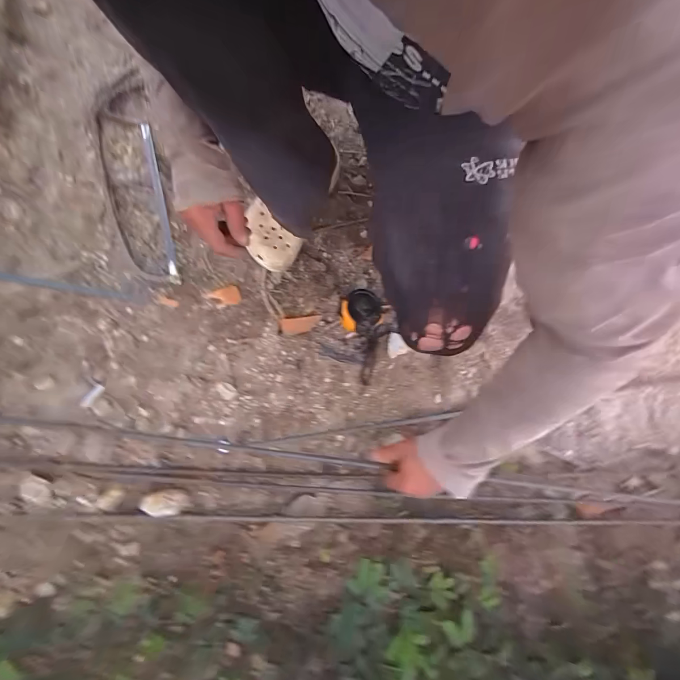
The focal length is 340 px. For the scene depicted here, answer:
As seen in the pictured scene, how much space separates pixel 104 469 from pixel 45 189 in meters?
0.453

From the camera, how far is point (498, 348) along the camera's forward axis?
0.697m

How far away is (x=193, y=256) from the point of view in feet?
1.911

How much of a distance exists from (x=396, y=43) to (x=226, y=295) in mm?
435

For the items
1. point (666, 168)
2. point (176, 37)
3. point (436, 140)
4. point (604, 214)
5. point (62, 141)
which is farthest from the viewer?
point (62, 141)

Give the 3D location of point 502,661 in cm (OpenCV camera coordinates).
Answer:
(22.3, 44.2, 46.3)

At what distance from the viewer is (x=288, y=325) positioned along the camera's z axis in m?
0.602

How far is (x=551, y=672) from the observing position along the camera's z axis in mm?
485

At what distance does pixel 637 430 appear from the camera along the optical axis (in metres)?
0.782

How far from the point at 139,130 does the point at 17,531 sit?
2.065 feet

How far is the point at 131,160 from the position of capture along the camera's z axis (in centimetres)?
58.0

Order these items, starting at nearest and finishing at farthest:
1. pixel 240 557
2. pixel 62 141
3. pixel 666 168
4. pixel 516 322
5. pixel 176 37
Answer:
pixel 666 168
pixel 176 37
pixel 240 557
pixel 62 141
pixel 516 322

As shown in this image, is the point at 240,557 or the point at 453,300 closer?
the point at 453,300

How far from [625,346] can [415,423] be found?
38.6cm

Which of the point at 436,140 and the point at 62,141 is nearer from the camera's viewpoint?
the point at 436,140

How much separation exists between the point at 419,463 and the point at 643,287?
1.081ft

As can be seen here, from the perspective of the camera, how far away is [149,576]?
18.47 inches

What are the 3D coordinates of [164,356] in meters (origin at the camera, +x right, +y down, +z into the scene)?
(-0.278, 0.026, 0.536)

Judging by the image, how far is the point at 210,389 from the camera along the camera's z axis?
539 millimetres

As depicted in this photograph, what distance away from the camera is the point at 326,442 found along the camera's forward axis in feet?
1.931

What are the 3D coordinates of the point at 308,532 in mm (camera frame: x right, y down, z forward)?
(-50, 311, 546)

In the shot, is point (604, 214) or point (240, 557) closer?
point (604, 214)

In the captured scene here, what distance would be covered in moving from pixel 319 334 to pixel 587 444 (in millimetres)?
627
